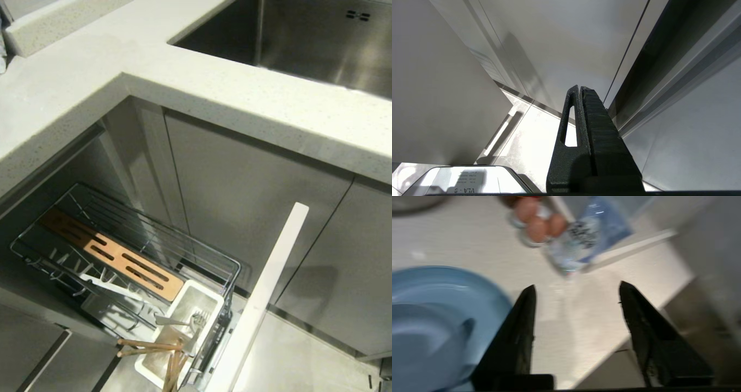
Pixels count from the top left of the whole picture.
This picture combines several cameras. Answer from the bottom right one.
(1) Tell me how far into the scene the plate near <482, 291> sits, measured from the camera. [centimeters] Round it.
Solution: about 27 cm
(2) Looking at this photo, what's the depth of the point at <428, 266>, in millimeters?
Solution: about 241 mm
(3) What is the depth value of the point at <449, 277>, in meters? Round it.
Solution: about 0.25 m
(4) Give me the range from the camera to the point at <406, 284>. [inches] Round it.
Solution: about 9 in
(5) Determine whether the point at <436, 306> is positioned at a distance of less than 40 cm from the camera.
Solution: yes
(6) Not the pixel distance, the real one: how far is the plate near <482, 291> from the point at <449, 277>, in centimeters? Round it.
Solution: about 5 cm
